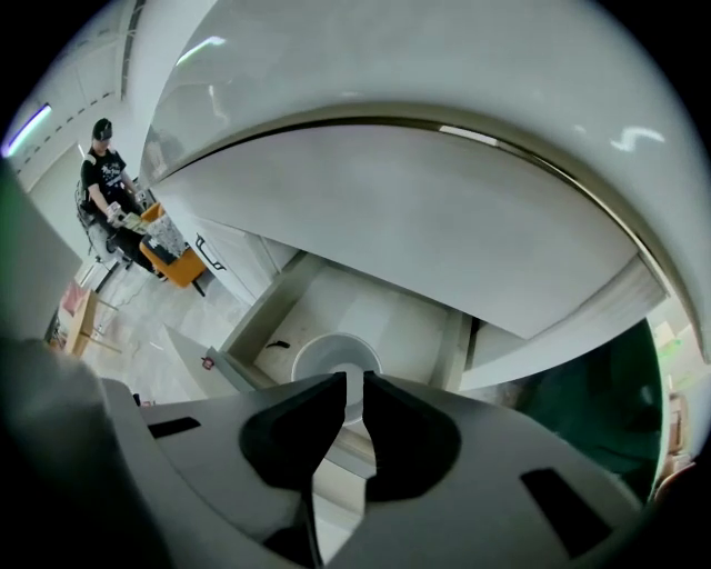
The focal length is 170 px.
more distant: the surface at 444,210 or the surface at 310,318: surface at 310,318
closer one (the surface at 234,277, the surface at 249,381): surface at 249,381
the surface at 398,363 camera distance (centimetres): 21.7
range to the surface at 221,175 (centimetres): 11.5
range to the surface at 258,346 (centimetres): 21.5
